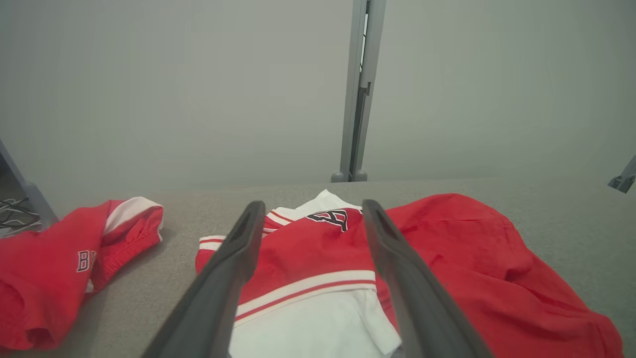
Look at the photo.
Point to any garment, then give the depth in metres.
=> [447, 269], 0.257 meters
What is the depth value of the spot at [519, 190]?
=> approximately 0.461 meters
